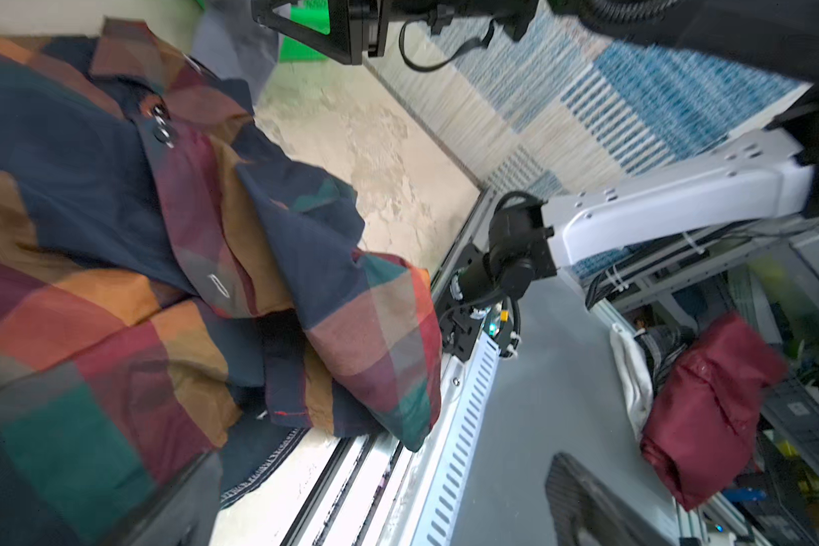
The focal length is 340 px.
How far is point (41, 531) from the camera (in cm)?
15.2
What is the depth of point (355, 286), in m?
0.22
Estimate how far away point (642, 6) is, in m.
0.20
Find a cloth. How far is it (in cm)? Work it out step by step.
Position in the image: (702, 424)
Endpoints: (655, 470), (772, 349)
Size in the image = √((772 − 655)² + (470 − 349)²) = 168 px
Real size ≈ 25.5 cm
Depth = focal length × real size / size in the image = 340 × 25.5 / 168 = 51.6 cm
